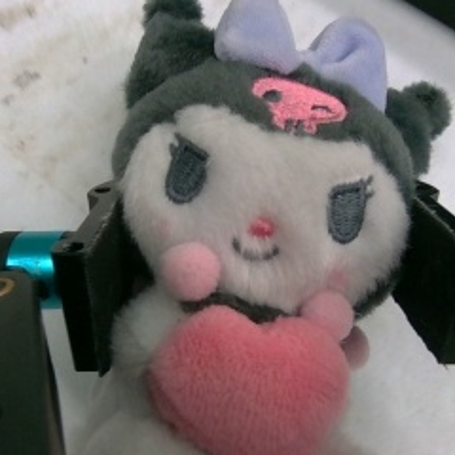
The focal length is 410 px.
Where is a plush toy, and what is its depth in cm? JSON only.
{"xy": [272, 148], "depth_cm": 7.8}
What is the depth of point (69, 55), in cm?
14.5
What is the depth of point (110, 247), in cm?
8.1
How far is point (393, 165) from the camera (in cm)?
8.4
